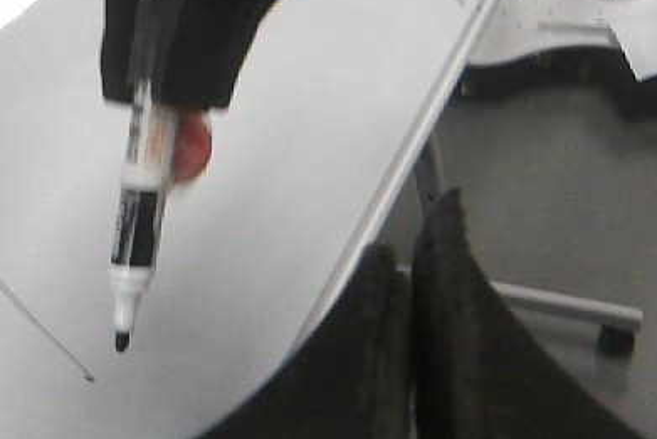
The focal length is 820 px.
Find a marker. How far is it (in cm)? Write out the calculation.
Position in the image: (153, 123)
Endpoints: (119, 215), (160, 221)
Apparent size = √((160 - 119)² + (221 - 215)²) = 41 px
True size ≈ 1.3 cm
Distance = focal length × true size / apparent size = 820 × 1.3 / 41 = 26.0 cm
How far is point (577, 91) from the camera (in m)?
1.858
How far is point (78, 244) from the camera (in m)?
0.423
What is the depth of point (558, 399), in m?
0.077
